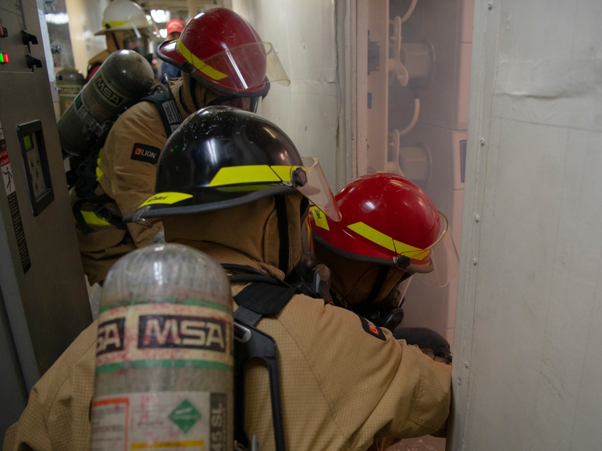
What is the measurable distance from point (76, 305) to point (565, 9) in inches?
86.4

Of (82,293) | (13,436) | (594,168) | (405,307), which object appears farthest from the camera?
(405,307)

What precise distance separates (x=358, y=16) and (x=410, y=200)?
3.17 ft

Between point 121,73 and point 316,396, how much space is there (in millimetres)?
2154

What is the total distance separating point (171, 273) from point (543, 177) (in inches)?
24.8

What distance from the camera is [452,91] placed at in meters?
2.42

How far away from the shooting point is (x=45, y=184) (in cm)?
203

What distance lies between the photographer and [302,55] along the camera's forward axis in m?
3.08

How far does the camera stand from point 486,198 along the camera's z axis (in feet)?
3.32

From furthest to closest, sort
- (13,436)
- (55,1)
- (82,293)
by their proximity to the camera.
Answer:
(55,1), (82,293), (13,436)

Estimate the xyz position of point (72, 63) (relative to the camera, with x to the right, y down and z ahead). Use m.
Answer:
(-2.94, -2.09, 6.35)

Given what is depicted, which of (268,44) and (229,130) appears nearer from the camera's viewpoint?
(229,130)

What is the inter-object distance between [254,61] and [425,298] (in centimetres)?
162

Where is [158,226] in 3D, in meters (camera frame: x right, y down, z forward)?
(-0.70, 0.00, 2.39)

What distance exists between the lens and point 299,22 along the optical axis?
3.06 metres

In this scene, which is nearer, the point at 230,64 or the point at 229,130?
the point at 229,130

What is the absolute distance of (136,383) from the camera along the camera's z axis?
682 millimetres

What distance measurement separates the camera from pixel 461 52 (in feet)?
7.57

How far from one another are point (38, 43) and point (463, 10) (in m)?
1.87

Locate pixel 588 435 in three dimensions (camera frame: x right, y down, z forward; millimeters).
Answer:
(458, 335, 765)

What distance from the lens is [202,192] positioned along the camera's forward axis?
1.13 meters

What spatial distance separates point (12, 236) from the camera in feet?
5.22

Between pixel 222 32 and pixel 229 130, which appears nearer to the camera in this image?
pixel 229 130
